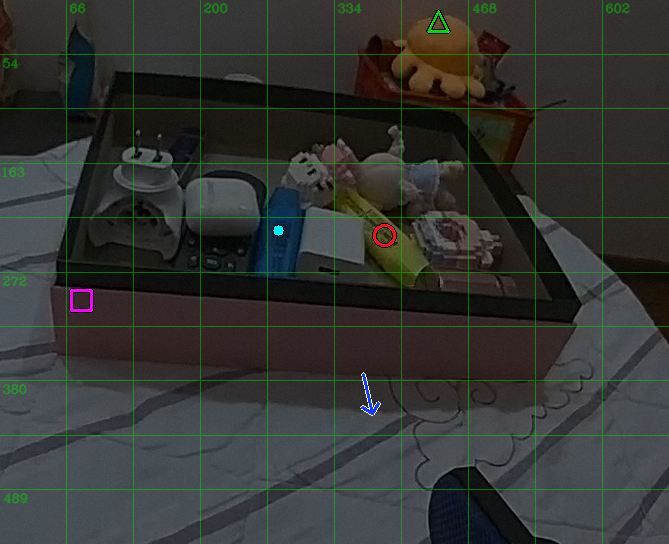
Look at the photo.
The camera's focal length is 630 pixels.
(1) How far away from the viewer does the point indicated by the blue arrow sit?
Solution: 31.7 cm.
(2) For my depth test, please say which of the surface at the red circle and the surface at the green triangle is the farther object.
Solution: The surface at the green triangle.
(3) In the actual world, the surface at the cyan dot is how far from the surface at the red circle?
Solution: 7.0 cm.
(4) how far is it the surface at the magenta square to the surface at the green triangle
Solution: 103.9 cm.
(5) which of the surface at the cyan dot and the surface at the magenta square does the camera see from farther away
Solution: The surface at the cyan dot.
